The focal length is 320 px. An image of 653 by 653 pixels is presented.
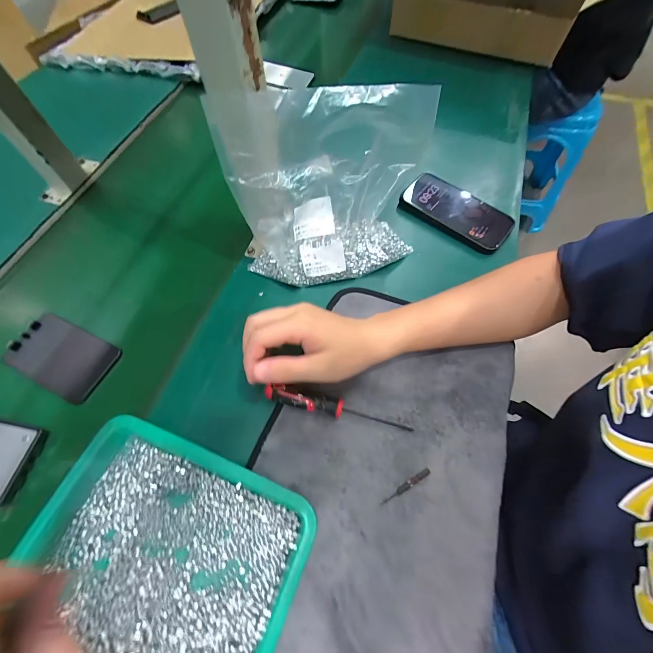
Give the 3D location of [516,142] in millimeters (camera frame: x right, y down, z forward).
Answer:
(333, -322, 563)

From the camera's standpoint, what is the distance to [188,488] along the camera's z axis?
29.4cm

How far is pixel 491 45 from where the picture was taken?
659mm

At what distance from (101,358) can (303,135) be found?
328mm

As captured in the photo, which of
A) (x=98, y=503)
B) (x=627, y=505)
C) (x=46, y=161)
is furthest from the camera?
(x=46, y=161)

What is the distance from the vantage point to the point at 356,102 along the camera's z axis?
285 millimetres

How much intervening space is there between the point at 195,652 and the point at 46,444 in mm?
243

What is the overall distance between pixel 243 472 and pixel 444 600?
0.193 metres

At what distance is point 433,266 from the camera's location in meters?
0.437

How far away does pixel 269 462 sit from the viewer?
1.010ft

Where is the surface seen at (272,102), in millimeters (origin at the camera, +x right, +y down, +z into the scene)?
(-47, -194, 277)

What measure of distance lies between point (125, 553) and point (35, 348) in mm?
255

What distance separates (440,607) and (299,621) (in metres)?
0.113

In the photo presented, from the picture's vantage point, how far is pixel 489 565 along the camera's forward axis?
274 mm

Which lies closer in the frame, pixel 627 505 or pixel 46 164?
pixel 627 505

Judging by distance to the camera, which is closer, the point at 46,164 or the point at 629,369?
the point at 629,369

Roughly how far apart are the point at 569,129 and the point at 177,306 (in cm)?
144.6

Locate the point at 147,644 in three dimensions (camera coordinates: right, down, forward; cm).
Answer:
(-13.5, 24.0, 24.2)

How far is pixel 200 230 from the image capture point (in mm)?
439

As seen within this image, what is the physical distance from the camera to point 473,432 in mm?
320

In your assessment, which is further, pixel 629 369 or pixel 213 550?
pixel 213 550

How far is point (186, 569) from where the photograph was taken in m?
0.265

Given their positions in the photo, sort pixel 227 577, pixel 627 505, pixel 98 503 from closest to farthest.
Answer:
pixel 627 505
pixel 227 577
pixel 98 503
